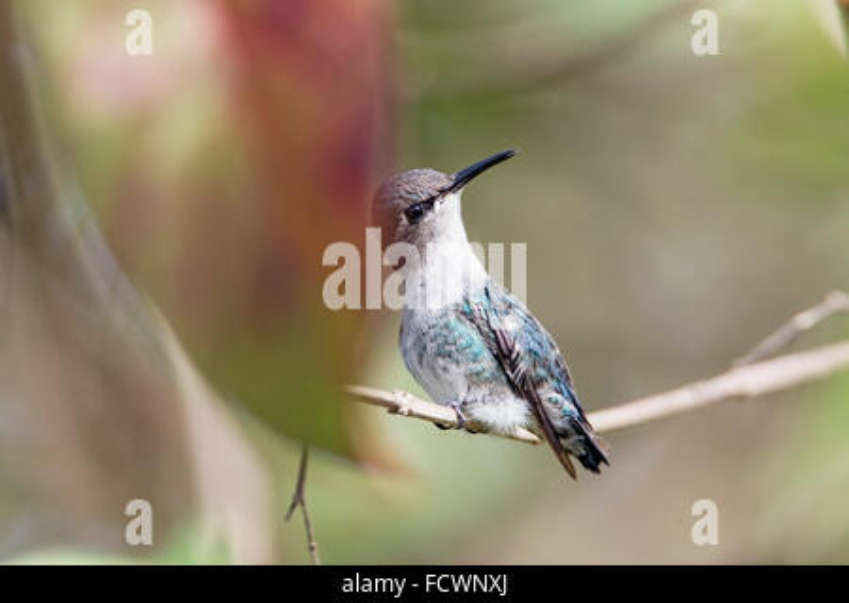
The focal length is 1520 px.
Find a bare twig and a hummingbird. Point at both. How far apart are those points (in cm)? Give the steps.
Bare twig: at (304, 507), depth ≈ 20.6 cm
Hummingbird: at (476, 325), depth ≈ 20.2 cm
Gap across the image ≈ 3.4 cm
Depth gap = 20.6 − 20.2 = 0.4 cm
Straight-line distance = √(gap across the image² + depth gap²) = √(3.4² + 0.4²) = 3.4 cm
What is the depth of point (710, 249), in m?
0.216
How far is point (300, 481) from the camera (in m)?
0.200
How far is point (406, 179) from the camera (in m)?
0.202
